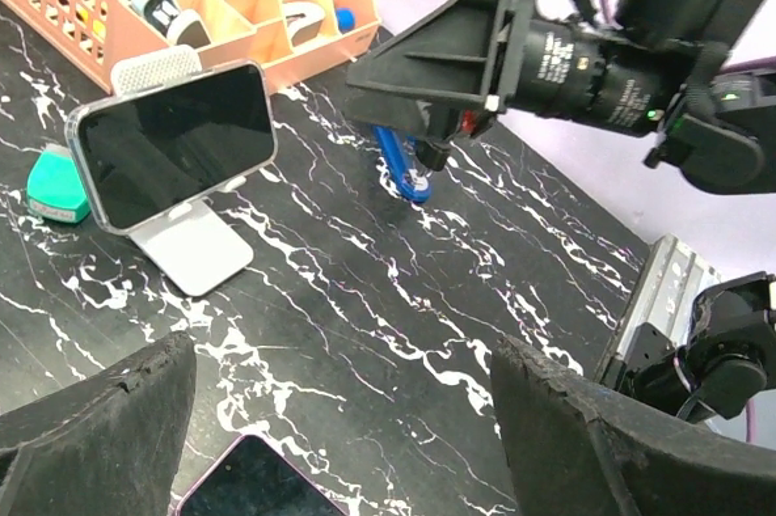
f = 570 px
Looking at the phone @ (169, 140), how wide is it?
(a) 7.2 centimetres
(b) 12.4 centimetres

a

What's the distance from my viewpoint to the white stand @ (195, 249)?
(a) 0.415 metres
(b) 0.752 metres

a

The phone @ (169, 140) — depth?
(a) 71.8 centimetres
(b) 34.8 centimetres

b

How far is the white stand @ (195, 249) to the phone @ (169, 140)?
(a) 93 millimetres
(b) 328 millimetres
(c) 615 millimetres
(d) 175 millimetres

a

